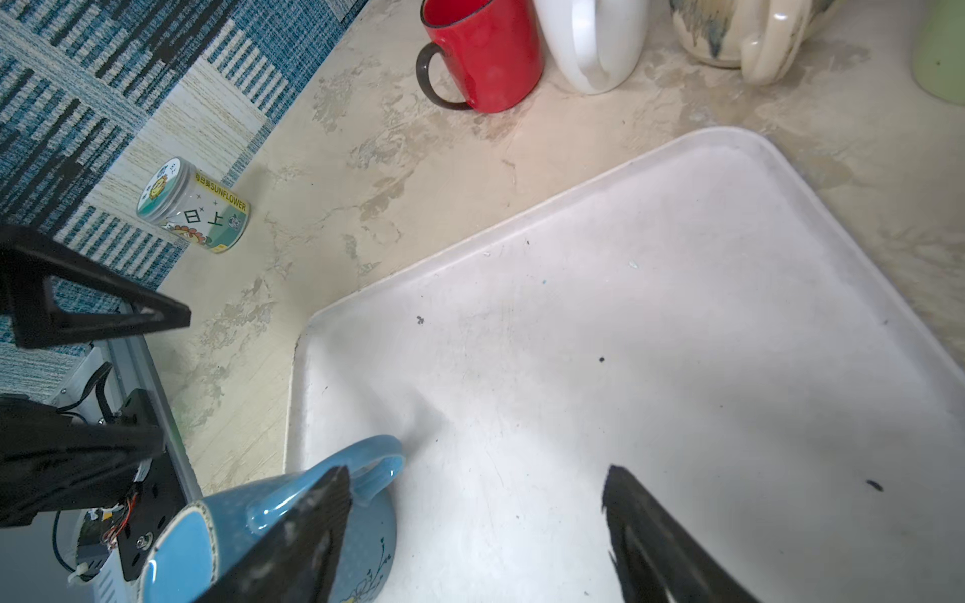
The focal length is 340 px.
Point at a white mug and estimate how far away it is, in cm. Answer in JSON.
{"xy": [594, 32], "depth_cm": 20.1}
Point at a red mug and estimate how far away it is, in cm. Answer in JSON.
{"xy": [484, 34], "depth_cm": 26.2}
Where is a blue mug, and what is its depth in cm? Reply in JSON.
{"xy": [219, 526], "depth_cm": 15.3}
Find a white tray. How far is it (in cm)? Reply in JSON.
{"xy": [772, 386], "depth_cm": 16.8}
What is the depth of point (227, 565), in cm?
14.5
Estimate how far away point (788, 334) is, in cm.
17.2
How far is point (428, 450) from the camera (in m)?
0.23
